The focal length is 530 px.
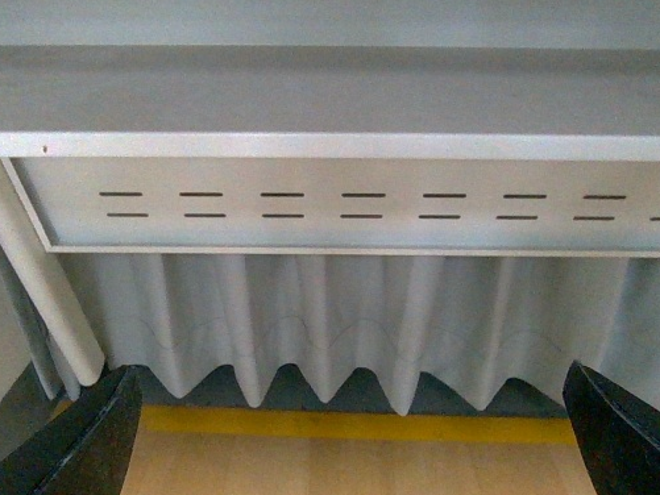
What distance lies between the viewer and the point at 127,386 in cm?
9.0

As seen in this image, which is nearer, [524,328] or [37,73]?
[37,73]

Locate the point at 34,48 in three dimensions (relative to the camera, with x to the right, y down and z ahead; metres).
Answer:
(-0.296, -0.200, 0.509)

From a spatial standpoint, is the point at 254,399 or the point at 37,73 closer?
the point at 37,73

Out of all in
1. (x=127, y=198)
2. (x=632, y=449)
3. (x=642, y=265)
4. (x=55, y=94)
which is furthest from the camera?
(x=642, y=265)

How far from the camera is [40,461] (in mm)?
69

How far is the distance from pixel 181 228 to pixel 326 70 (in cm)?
23.6

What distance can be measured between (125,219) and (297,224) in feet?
0.617

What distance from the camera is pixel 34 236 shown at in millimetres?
545

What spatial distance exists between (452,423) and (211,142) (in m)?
0.640

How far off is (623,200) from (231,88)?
1.388 feet

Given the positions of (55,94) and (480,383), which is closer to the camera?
(55,94)

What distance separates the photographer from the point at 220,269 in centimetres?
65.8

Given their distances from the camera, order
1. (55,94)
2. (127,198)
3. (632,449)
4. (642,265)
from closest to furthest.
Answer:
(632,449)
(55,94)
(127,198)
(642,265)

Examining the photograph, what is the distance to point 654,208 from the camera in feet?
1.889

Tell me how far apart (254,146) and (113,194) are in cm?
27.0

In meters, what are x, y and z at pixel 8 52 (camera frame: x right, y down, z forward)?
(-0.320, -0.195, 0.505)

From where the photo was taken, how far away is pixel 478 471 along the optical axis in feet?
2.449

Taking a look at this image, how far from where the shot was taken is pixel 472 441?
2.587 feet

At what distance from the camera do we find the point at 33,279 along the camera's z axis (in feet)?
1.822

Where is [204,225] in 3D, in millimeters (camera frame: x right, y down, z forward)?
(-140, -24, 581)

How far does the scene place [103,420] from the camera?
8.0 cm

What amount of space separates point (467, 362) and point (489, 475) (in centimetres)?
15.8
